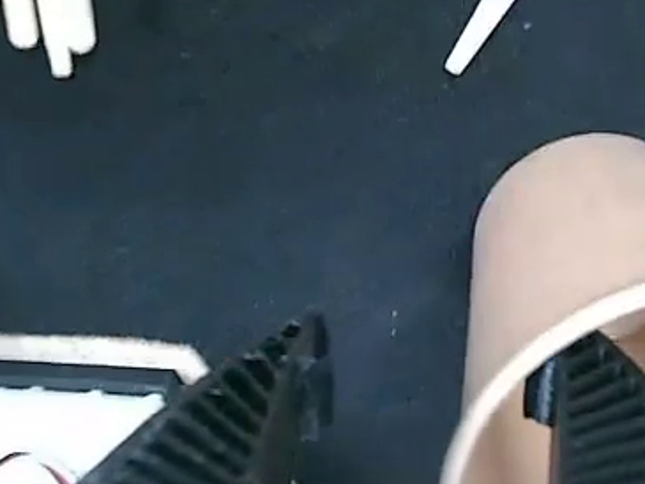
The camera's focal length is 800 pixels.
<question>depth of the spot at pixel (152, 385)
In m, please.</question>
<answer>Roughly 0.213 meters.</answer>
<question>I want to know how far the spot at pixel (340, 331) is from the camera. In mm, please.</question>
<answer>Roughly 206 millimeters.</answer>
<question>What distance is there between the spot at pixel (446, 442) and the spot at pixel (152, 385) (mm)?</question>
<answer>Roughly 80 millimeters.</answer>
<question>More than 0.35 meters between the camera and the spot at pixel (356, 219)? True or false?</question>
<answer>False.</answer>
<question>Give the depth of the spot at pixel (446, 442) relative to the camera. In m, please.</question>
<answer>Roughly 0.221 meters.</answer>
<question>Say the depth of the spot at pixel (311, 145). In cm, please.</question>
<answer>Roughly 18.2 centimeters.</answer>
